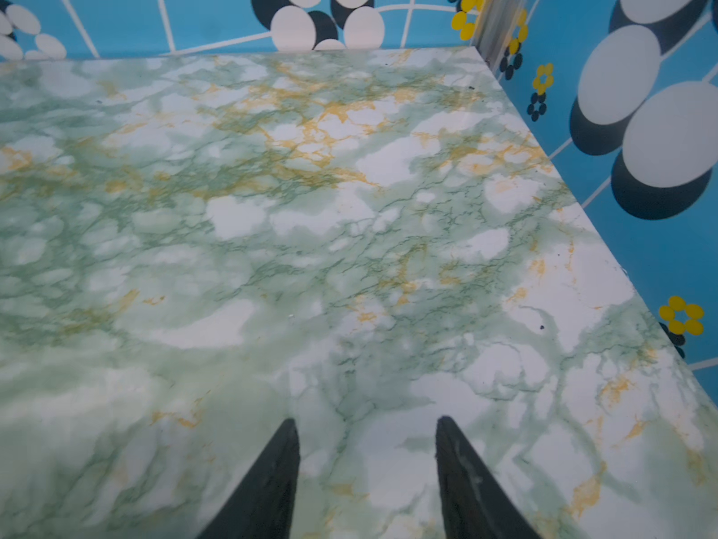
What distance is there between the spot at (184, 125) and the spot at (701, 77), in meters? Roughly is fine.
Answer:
around 0.44 meters
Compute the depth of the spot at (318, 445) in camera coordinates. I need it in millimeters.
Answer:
around 178 millimeters
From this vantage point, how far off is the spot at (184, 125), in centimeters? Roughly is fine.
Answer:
around 29 centimeters
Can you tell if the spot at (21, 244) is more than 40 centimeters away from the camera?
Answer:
no
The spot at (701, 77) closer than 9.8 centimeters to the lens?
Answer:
no
